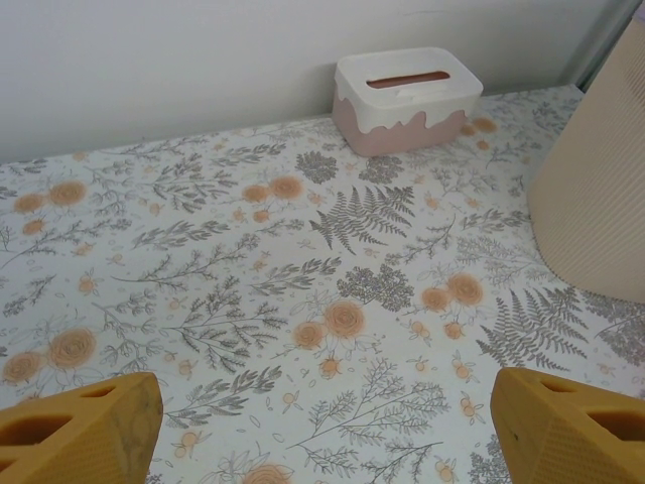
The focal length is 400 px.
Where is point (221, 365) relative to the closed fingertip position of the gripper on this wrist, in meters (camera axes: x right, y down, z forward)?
(-0.093, 0.082, 0.280)

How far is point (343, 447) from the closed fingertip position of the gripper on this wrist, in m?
0.288

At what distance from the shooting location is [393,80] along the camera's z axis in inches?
21.39

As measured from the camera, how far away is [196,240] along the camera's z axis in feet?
1.490

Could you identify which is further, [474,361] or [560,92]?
[560,92]

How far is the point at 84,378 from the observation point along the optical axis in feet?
1.161

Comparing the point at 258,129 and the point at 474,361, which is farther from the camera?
the point at 258,129

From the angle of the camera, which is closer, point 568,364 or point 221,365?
point 221,365

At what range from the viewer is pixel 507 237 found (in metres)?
0.506

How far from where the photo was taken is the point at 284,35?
1.766 ft

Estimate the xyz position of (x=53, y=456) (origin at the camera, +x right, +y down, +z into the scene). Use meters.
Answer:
(-0.040, 0.032, 0.059)

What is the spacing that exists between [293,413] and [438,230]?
11.15 inches

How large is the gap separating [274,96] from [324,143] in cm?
11.5

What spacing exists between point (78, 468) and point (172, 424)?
0.311 meters

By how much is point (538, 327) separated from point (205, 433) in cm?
36.0

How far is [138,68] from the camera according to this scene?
0.504 metres

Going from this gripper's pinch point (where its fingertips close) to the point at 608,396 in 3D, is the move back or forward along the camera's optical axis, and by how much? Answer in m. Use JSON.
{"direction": "back", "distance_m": 0.019}

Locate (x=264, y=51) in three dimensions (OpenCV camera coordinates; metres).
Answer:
(-0.074, -0.263, 0.545)

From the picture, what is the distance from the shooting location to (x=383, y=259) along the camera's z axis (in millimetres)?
466

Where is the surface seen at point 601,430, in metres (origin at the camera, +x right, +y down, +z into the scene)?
(0.046, 0.030, 0.063)

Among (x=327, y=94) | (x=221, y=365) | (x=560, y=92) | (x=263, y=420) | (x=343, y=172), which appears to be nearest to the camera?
(x=263, y=420)

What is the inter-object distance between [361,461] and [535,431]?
0.302 m

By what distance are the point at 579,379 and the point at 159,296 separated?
1.442 ft

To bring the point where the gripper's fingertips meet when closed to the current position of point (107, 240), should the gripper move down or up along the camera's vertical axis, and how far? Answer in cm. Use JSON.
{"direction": "up", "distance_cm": 3.7}

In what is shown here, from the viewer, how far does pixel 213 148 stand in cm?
54.6

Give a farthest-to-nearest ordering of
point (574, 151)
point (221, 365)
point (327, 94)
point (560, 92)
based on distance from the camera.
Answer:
1. point (560, 92)
2. point (327, 94)
3. point (574, 151)
4. point (221, 365)

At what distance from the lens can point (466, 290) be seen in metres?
0.451
